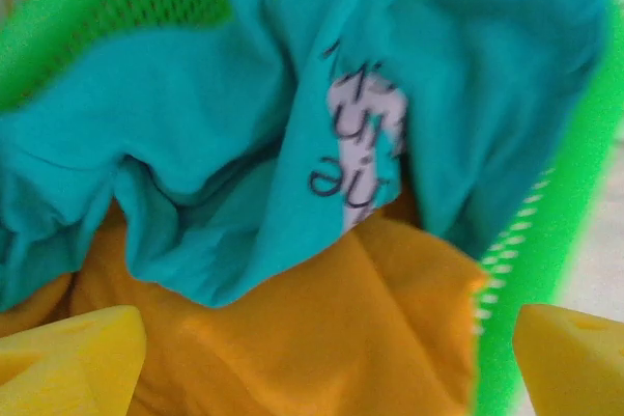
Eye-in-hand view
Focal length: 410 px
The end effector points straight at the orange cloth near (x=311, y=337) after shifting 1 centimetre left and 5 centimetres down.
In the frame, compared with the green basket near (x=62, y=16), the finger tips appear lower.
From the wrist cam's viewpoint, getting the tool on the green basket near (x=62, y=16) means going up.
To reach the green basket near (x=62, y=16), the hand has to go left.
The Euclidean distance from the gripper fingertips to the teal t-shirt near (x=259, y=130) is 9 centimetres.
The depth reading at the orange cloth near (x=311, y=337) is 15 centimetres.
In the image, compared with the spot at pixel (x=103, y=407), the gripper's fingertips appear higher.
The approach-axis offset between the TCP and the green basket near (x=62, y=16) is 13 centimetres.
